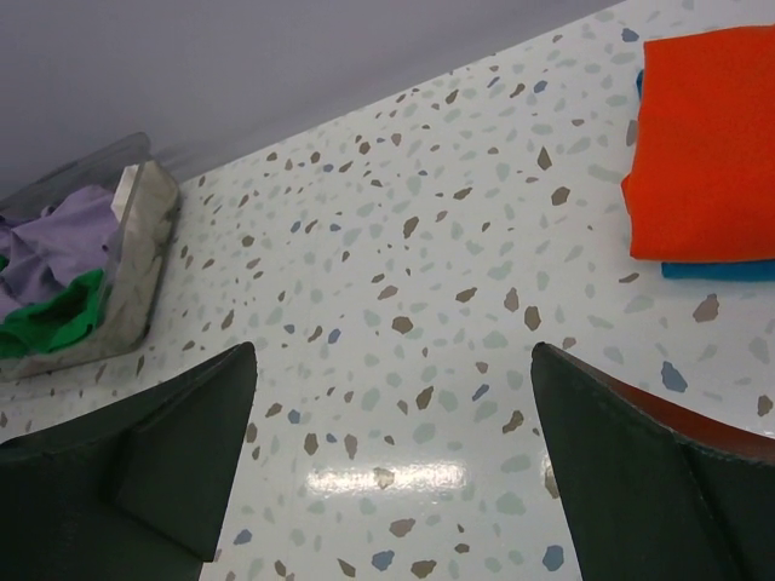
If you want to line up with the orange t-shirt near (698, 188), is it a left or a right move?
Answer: Right, that's it.
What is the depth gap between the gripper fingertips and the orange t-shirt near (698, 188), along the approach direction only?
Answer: Close to 5.8 inches.
